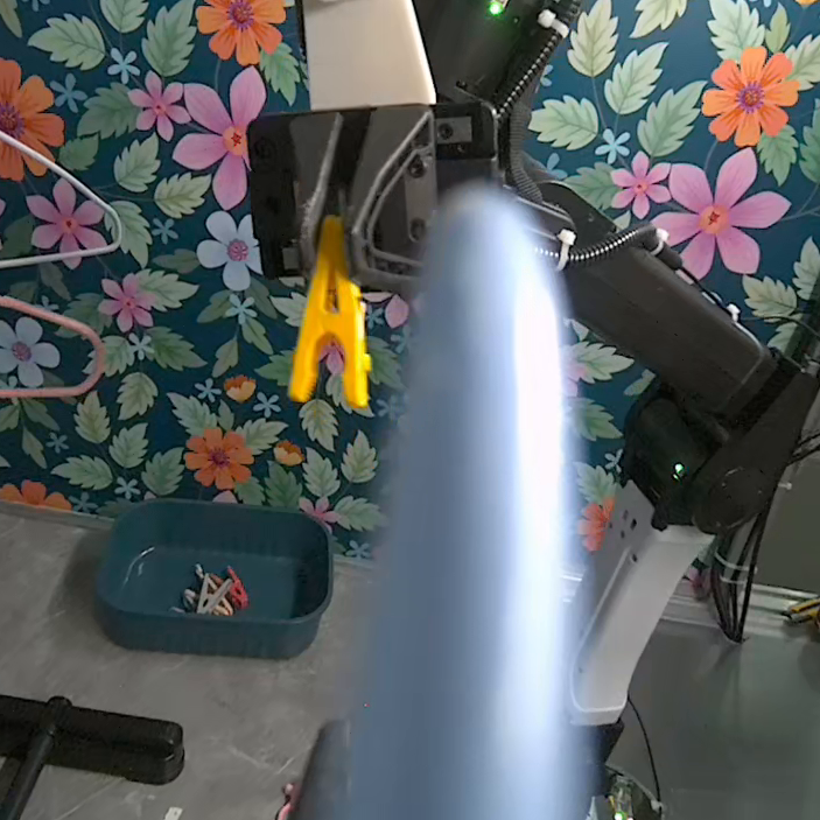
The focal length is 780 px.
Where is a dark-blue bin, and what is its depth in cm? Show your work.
Pixel: (167, 538)
Edge pixels: (100, 569), (330, 589)
Size in the image = √((330 − 100)² + (589 − 569)²) = 231 px
Physical size ≈ 26.0 cm
Depth = focal length × physical size ÷ size in the image = 780 × 26.0 ÷ 231 = 87.8 cm
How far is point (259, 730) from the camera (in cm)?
76.8
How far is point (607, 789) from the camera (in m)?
0.766
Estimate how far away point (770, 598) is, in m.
1.044
